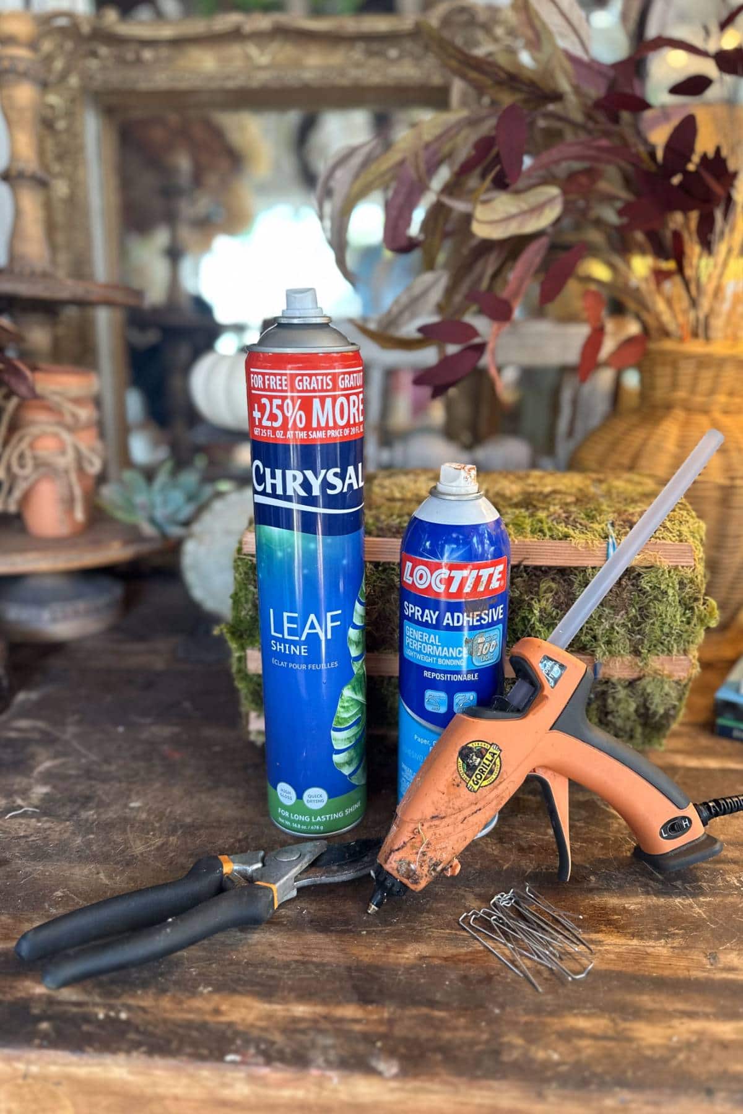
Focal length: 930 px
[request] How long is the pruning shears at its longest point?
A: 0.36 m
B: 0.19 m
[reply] B
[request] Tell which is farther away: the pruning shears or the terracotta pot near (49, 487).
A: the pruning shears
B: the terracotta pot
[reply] B
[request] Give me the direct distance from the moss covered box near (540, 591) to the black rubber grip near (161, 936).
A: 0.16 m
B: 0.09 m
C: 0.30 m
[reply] C
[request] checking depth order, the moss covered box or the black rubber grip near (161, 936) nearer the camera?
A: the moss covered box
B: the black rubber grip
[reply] B
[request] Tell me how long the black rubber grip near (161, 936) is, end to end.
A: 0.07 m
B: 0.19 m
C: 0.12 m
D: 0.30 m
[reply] C
